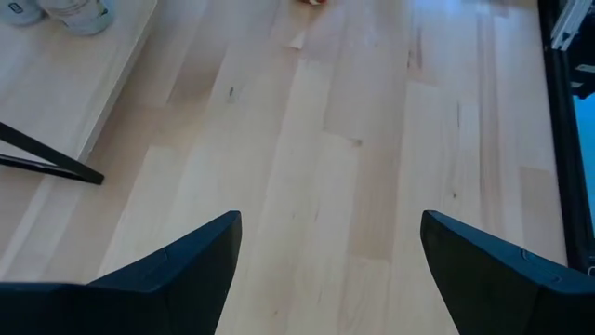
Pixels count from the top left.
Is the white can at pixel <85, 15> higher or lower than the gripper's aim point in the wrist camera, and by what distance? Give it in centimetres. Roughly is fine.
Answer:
It's 10 cm up.
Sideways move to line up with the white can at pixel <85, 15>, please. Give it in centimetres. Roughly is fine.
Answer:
Something like 23 cm to the left.
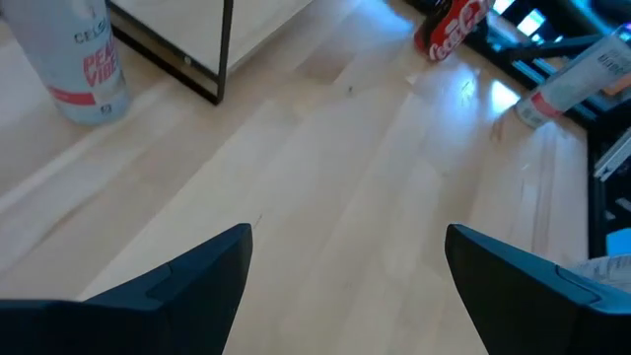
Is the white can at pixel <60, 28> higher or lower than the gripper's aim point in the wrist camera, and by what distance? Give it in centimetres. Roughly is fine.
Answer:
It's 8 cm up.
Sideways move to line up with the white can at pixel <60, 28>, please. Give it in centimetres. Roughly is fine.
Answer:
Something like 17 cm to the left.
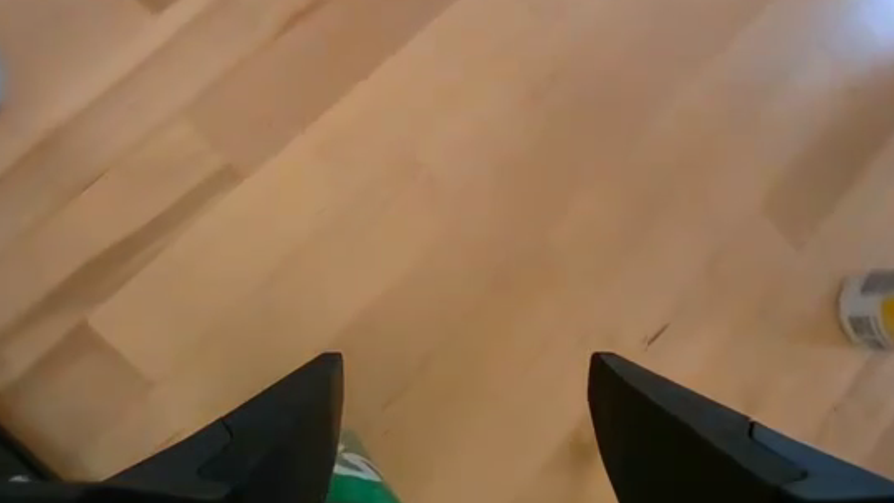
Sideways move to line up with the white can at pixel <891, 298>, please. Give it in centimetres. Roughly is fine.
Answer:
Something like 30 cm to the right.
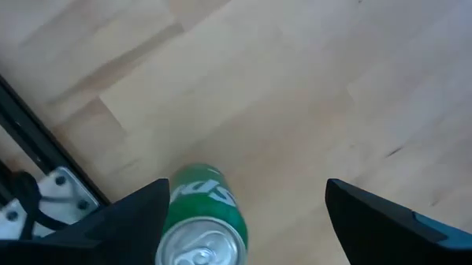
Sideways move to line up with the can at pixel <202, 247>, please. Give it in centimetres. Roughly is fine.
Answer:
Something like 2 cm to the left.
